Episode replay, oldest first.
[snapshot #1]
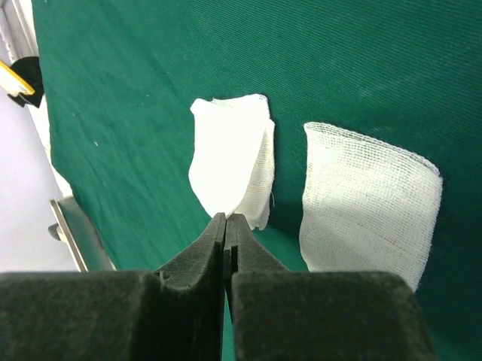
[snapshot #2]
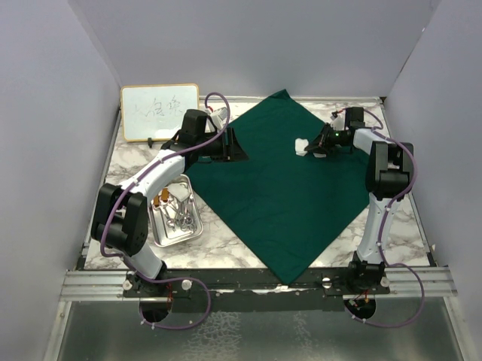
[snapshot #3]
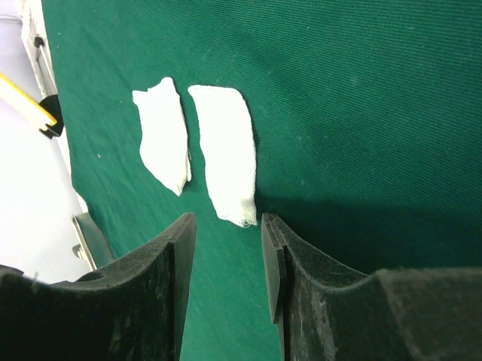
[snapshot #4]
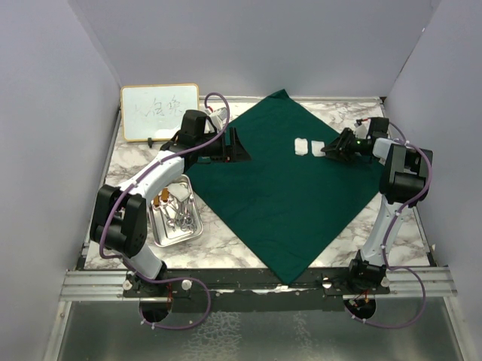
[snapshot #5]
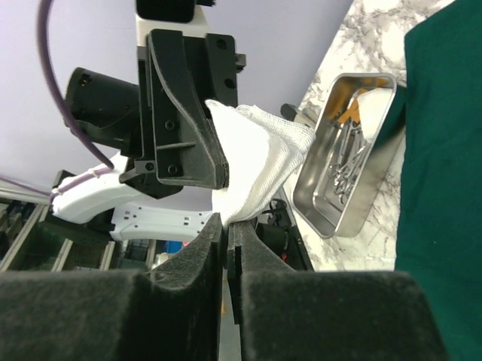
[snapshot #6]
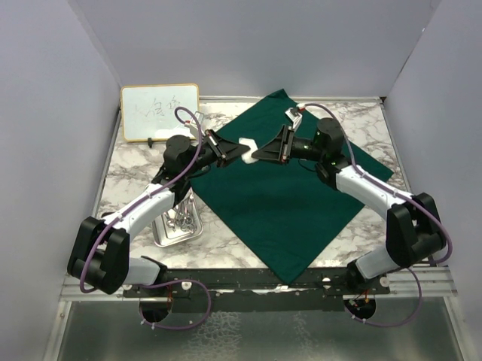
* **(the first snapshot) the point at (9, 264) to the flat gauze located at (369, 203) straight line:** 95 centimetres
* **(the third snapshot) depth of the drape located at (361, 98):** 9 centimetres
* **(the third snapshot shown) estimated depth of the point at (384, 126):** 9 centimetres
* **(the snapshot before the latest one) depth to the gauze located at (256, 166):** 12 centimetres
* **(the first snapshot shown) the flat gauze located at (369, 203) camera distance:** 10 centimetres
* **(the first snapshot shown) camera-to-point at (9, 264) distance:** 77 centimetres
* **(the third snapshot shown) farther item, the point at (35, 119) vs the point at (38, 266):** The point at (38, 266)
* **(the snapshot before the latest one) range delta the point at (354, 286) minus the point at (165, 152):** -16 centimetres
